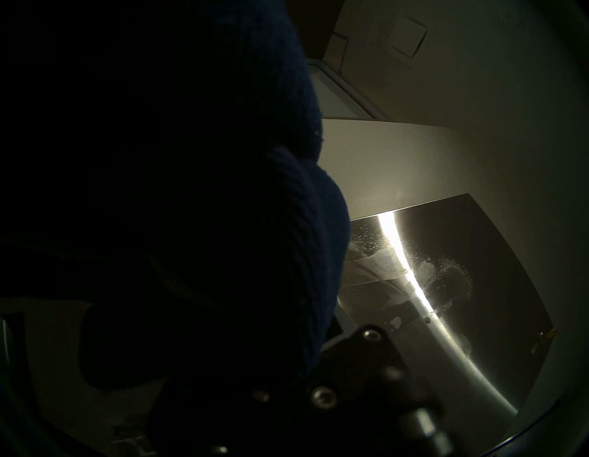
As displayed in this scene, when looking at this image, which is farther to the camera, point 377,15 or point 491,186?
point 377,15

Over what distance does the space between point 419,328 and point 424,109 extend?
156.4cm

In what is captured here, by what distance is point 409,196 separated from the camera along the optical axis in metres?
0.407

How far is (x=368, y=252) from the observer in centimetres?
23.6

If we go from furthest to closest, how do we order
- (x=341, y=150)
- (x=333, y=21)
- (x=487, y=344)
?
(x=333, y=21)
(x=341, y=150)
(x=487, y=344)

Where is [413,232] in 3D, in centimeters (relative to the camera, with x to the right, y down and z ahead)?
(15.4, 0.8, 27.2)

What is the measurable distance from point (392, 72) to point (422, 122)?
0.439m

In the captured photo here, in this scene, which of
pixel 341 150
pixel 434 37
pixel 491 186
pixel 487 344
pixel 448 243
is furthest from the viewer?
pixel 434 37

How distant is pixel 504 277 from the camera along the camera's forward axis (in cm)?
27.2

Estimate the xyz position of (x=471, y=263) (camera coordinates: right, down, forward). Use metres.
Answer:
(0.241, 0.049, 0.269)

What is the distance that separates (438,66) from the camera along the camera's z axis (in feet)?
3.783

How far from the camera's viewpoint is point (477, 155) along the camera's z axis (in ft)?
2.214

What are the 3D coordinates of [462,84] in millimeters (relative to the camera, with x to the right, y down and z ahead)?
(989, -816, 1065)

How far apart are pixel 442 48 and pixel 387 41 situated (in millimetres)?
426

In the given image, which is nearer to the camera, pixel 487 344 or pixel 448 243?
pixel 487 344

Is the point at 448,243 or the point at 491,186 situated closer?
the point at 448,243

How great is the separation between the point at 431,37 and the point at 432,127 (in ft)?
3.448

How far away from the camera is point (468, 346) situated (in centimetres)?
19.6

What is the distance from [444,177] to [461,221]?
230 millimetres

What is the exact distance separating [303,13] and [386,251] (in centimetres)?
178.5

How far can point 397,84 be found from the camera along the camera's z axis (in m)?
1.408

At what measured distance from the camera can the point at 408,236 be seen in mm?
266

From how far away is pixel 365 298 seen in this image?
20.2 cm
